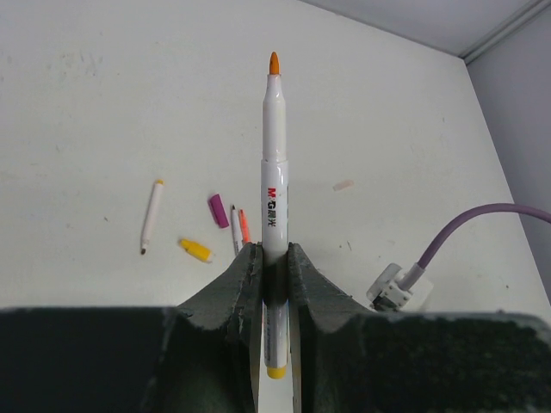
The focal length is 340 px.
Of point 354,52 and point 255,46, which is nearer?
point 255,46

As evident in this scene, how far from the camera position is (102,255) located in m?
0.344

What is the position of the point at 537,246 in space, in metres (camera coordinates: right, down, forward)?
(0.565, 0.079, 0.720)

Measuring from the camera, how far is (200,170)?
0.422 meters

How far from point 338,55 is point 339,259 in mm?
385

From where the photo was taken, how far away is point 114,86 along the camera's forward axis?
0.406 m

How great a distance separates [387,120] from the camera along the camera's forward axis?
62.5 cm

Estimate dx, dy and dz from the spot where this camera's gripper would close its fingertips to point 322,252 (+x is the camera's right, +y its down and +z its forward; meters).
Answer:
(0.064, 0.041, 0.318)

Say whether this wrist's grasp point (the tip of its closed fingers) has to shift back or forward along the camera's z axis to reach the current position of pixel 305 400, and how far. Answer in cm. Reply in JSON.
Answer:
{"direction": "back", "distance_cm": 7.6}

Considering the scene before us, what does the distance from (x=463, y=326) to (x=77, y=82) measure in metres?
0.462

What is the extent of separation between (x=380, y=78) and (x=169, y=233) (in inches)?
20.15

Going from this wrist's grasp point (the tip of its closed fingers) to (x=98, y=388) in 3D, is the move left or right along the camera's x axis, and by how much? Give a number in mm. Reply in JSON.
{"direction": "left", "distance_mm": 16}

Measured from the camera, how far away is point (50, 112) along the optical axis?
0.364 m

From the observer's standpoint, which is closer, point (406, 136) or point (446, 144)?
point (406, 136)

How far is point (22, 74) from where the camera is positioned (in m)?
0.363

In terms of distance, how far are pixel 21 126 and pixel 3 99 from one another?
0.110 feet

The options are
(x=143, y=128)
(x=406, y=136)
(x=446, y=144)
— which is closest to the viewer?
(x=143, y=128)

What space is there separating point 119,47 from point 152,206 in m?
0.217

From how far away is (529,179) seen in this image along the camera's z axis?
29.60 inches

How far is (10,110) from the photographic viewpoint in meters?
0.348

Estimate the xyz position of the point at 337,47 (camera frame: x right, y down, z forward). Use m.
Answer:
(0.116, -0.304, 0.628)

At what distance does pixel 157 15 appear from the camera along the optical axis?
18.42 inches

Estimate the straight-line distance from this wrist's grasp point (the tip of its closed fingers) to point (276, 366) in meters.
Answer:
0.050

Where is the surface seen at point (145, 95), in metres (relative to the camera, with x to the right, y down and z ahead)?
(-0.163, -0.143, 0.421)

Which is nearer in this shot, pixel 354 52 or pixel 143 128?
pixel 143 128

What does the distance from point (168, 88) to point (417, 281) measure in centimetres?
37.5

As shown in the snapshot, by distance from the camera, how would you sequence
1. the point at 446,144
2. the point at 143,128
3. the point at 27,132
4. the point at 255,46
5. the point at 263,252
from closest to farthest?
the point at 263,252 → the point at 27,132 → the point at 143,128 → the point at 255,46 → the point at 446,144
